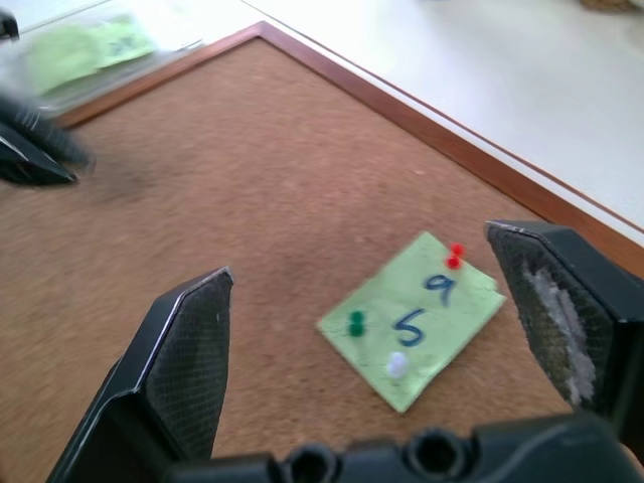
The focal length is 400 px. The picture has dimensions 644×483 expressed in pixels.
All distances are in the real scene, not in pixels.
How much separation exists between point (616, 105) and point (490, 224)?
0.867ft

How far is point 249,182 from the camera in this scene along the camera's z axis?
0.231 m

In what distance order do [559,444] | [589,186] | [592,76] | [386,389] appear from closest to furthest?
[559,444] → [386,389] → [589,186] → [592,76]

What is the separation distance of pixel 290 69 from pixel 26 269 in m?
0.213

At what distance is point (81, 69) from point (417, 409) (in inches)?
12.94

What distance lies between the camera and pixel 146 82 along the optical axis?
28.8cm

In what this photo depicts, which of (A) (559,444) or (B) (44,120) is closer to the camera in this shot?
(A) (559,444)

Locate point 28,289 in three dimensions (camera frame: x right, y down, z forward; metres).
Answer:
(-0.146, 0.024, 0.198)

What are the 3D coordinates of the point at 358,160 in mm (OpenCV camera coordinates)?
(25, -49, 242)

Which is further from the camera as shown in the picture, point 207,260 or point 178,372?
point 207,260

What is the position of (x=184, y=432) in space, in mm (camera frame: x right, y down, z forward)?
(-23, 34, 69)

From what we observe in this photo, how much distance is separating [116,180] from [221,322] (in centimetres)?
17.7

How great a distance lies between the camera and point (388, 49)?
0.325m

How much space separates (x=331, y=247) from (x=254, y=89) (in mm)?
143

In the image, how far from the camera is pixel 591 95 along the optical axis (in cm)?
29.0

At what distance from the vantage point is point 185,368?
7.4 cm

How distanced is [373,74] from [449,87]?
0.191ft

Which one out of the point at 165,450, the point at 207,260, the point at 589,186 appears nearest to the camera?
the point at 165,450

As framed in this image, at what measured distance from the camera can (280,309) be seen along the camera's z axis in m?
0.189

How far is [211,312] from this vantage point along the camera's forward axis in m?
0.089

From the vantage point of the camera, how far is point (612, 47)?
0.316 meters

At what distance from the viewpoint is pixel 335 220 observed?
0.714 ft

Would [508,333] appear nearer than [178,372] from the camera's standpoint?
No
